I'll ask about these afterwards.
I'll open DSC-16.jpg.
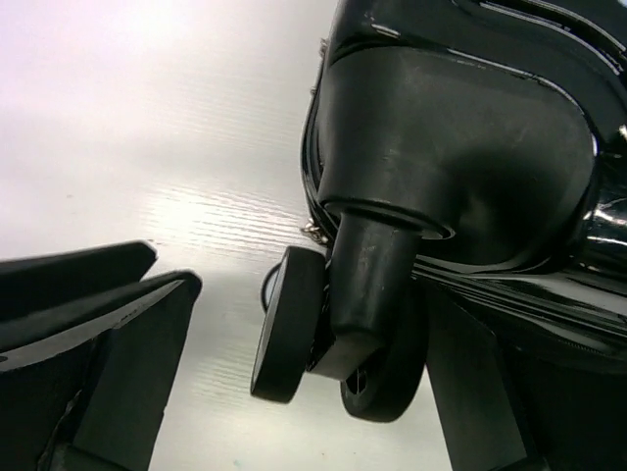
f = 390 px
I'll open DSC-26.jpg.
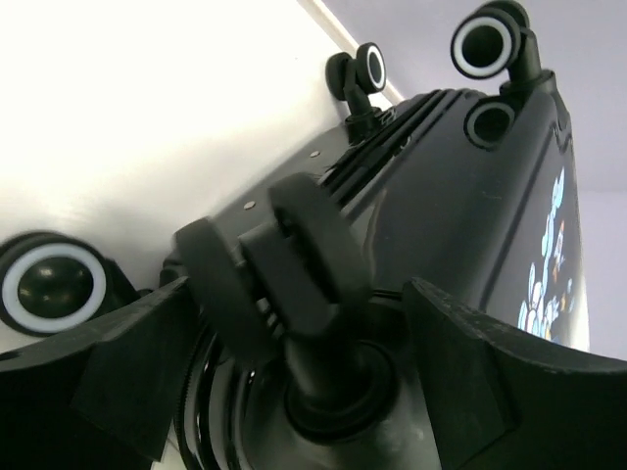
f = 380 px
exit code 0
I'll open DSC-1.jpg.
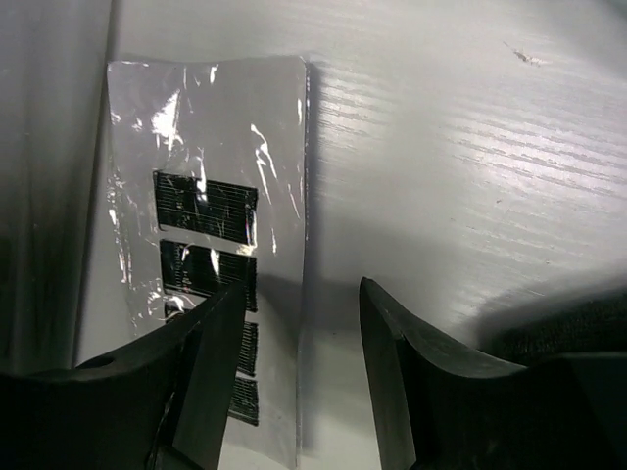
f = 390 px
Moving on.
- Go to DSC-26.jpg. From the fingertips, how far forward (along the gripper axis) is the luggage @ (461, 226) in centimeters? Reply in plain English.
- Approximately 5.2 cm.
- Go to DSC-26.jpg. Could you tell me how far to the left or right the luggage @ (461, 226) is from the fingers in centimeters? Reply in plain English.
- 8.4 cm to the right to line up with the luggage @ (461, 226).
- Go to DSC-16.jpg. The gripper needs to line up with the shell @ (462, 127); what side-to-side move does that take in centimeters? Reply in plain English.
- It comes to 4.6 cm to the right.
